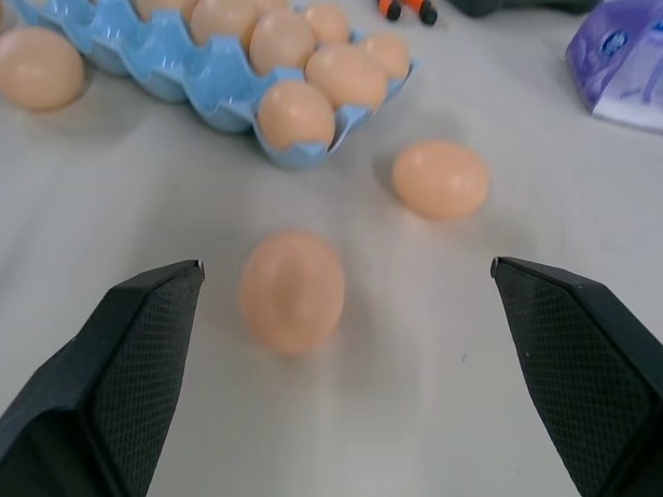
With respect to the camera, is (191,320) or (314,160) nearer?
(191,320)

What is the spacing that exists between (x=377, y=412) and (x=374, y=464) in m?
0.018

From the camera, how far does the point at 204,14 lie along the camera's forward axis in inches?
10.23

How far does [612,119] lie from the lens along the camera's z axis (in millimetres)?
356

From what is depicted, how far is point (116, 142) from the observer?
237 mm

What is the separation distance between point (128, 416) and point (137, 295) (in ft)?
0.064

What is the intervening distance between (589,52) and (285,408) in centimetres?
40.9

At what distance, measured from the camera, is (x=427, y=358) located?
17.1cm

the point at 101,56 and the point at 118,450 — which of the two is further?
the point at 101,56

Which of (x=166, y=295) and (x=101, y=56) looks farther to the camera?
(x=101, y=56)

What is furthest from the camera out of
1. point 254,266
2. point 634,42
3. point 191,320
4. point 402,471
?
point 634,42

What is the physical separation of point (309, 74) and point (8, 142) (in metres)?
0.168

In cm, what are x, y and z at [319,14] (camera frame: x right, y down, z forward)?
(-0.8, -15.6, 28.3)

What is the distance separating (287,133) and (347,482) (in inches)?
6.27

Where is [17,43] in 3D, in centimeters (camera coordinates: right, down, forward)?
(-16.3, -10.7, 21.9)

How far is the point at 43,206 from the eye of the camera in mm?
199

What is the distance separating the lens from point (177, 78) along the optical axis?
22.9 centimetres

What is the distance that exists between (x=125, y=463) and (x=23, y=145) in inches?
9.01

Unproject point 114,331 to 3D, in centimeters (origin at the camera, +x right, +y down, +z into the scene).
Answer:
(-3.3, 1.3, 6.5)

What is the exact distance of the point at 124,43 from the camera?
0.798ft

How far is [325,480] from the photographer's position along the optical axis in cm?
13.7

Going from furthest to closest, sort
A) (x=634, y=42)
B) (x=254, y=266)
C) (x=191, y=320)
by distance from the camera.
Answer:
(x=634, y=42) > (x=254, y=266) > (x=191, y=320)

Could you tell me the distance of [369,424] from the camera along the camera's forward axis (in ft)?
0.498
